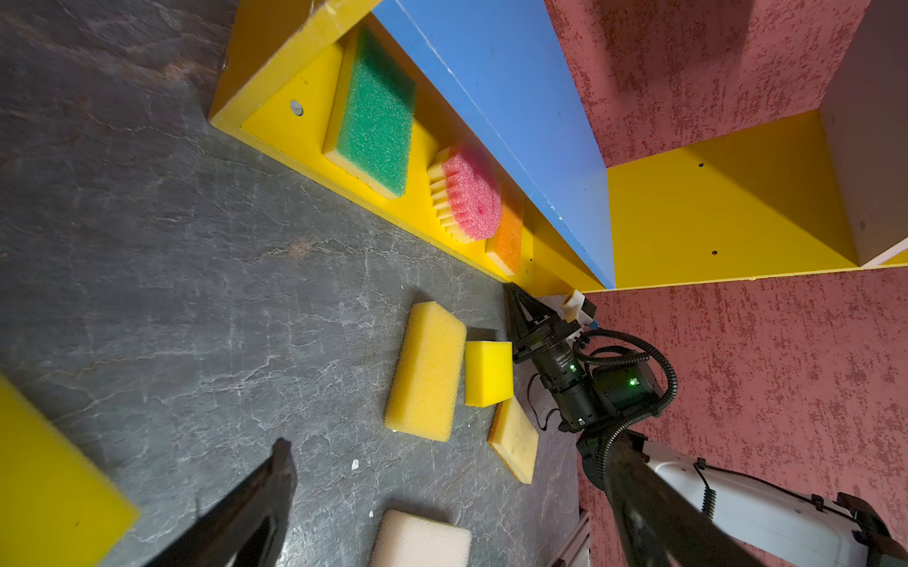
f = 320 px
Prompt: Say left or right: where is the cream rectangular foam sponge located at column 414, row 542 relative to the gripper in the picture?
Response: left

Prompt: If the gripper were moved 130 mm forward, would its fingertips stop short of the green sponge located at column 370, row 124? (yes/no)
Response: yes

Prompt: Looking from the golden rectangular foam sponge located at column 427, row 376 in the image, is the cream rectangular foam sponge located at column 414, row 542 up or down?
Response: down

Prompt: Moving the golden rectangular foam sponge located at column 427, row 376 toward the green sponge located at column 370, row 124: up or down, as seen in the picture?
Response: up

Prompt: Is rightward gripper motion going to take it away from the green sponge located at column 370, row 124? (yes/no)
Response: yes

